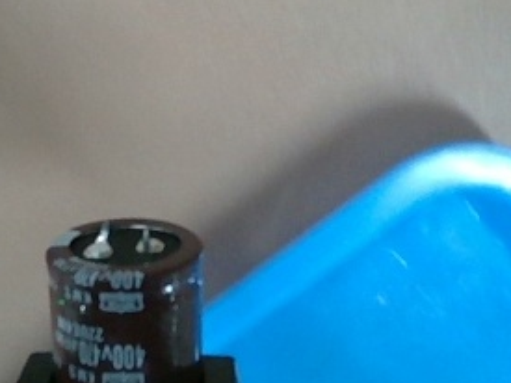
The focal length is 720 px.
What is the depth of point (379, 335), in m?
0.27
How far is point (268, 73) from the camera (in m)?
0.24
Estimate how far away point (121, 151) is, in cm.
25.5
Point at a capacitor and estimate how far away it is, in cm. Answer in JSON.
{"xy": [121, 348], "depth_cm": 12.9}
